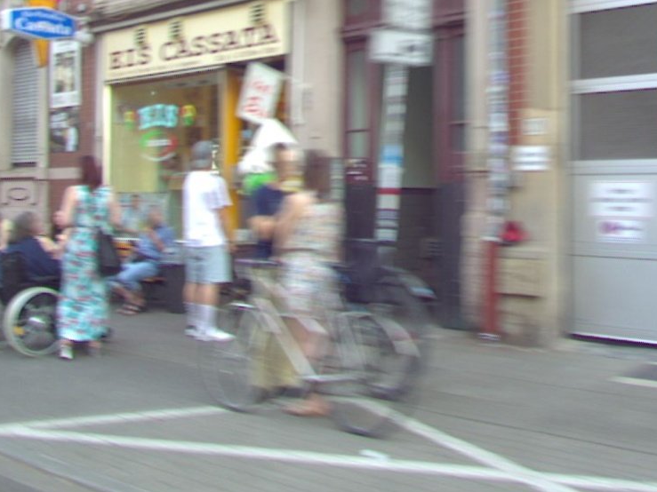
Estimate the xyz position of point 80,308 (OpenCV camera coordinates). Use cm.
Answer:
(-210, 51, 790)

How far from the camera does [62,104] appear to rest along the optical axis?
12.6 metres

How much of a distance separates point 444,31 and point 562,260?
13.7ft

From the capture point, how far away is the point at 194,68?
10618 millimetres

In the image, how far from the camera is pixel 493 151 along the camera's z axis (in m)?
7.66

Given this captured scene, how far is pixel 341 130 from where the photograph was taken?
929 centimetres

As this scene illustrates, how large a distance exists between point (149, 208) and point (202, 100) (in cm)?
276

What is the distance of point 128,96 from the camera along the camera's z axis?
479 inches

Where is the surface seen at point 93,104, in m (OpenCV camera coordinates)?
(-3.11, -1.86, 12.11)

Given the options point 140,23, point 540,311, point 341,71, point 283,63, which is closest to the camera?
point 540,311

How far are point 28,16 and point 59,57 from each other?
4.19 ft

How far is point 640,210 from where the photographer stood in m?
7.03

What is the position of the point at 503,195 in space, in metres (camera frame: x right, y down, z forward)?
(1.52, -0.42, 7.57)

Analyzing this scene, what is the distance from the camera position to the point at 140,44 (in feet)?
37.0

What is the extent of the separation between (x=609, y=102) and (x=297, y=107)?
3.21m

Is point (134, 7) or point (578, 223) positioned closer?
point (578, 223)

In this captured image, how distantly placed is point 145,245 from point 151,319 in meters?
1.02

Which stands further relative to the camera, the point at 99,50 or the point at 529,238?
the point at 99,50

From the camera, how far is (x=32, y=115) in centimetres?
1361

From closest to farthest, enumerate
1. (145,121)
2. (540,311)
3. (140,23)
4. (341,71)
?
(540,311) < (341,71) < (140,23) < (145,121)

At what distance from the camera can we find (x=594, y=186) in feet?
24.1

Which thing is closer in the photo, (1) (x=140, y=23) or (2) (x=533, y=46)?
(2) (x=533, y=46)

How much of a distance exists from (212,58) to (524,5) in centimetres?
417
